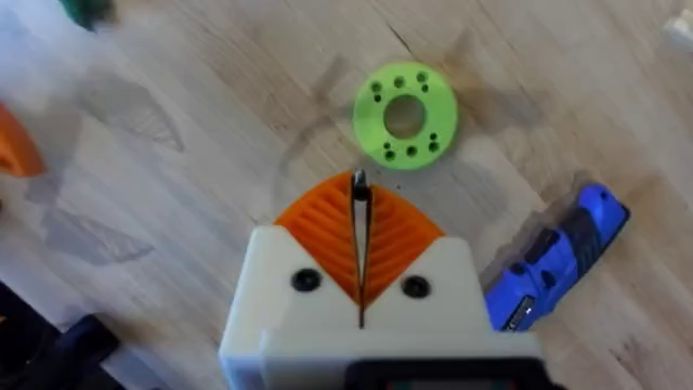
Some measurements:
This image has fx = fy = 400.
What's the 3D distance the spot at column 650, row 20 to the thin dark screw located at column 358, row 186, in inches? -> 12.7
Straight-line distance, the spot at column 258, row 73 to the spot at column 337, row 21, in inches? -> 3.3
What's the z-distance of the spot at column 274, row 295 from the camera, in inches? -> 5.2
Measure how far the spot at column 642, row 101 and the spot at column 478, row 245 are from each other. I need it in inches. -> 7.5
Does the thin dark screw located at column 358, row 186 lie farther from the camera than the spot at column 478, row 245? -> no
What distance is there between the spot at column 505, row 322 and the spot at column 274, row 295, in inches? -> 11.0
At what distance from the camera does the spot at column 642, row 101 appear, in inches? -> 13.7
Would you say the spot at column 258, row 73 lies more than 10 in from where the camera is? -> yes
